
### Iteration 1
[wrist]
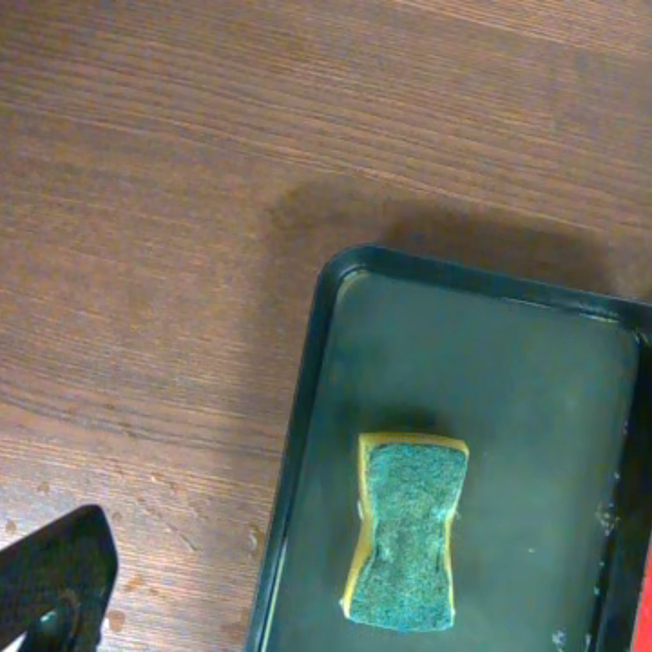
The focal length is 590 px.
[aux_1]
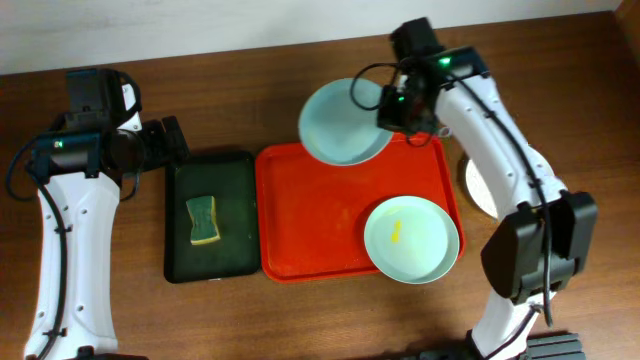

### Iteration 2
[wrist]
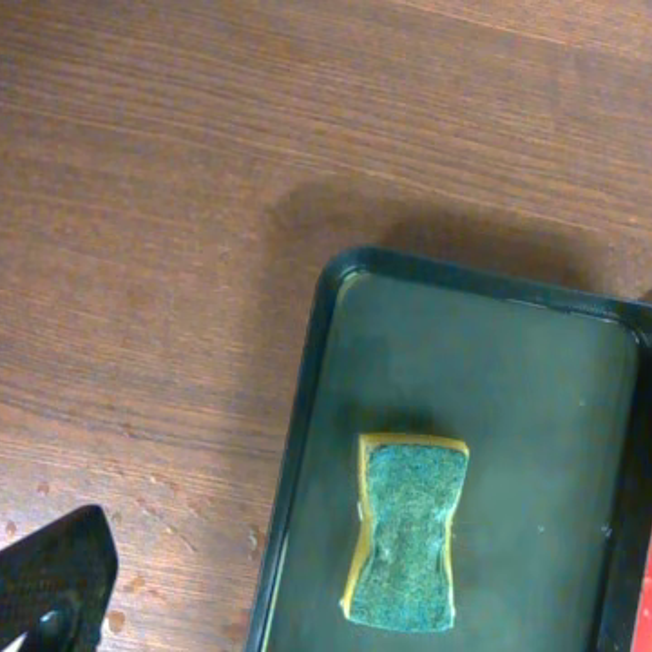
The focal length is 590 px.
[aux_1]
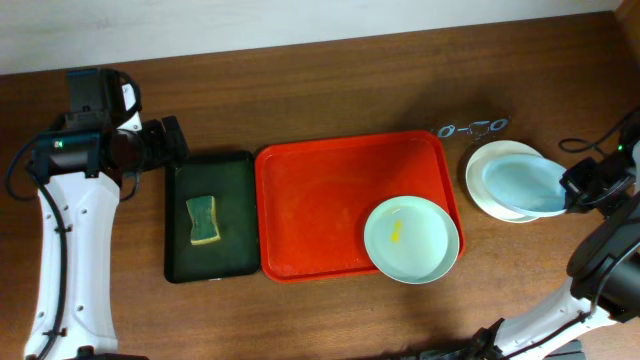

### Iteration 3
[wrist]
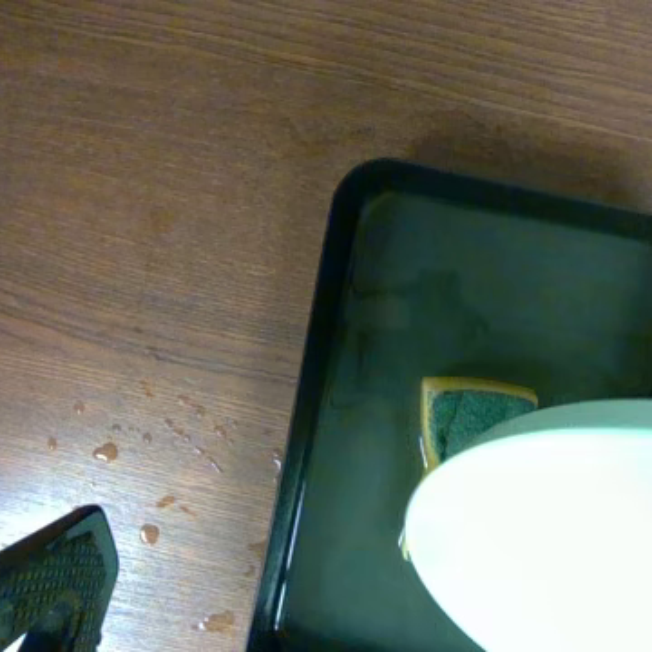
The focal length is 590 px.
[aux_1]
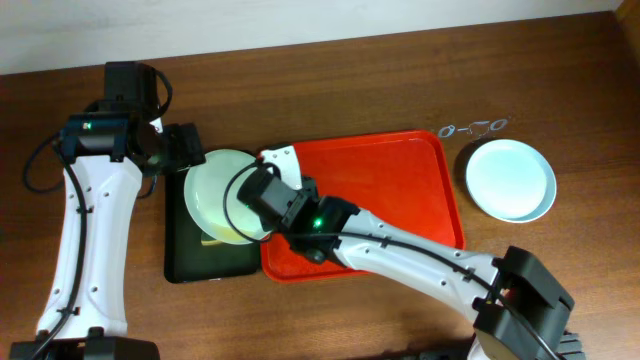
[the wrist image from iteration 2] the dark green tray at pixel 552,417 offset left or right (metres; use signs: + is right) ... 0.082
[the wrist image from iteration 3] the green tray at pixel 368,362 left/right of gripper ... left
